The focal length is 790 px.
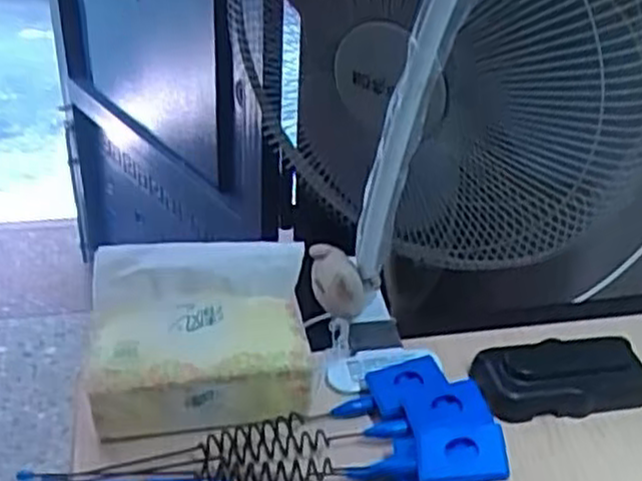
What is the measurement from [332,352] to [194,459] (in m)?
0.115

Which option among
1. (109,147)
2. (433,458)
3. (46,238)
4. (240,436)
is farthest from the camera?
(46,238)

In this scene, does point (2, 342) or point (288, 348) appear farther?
point (2, 342)

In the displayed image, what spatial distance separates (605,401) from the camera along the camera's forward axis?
467 millimetres

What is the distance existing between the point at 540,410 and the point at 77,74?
1.109 meters

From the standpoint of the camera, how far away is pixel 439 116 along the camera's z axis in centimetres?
68.2

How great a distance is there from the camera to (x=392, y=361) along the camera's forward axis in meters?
0.487

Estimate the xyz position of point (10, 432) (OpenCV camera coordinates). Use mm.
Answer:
(-515, 319, 1329)

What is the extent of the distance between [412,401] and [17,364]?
46.36 inches

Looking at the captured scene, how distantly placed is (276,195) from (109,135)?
0.379m

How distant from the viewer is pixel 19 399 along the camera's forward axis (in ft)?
4.542

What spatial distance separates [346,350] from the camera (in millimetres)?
503

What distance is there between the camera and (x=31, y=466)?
1294mm

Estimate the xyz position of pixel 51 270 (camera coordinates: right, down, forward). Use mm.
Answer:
(-573, 64, 1703)

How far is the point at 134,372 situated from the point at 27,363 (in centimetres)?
115.8

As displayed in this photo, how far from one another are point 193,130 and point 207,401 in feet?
2.800

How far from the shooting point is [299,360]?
42.9 centimetres

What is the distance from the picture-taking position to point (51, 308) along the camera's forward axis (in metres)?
1.586

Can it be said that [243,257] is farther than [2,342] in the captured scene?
No

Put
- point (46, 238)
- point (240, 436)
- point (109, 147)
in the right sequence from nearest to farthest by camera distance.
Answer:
point (240, 436)
point (109, 147)
point (46, 238)

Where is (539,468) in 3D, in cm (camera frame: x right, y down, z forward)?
(12.0, 12.6, 42.9)

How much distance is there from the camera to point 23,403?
1.377 metres

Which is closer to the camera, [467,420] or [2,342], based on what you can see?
[467,420]
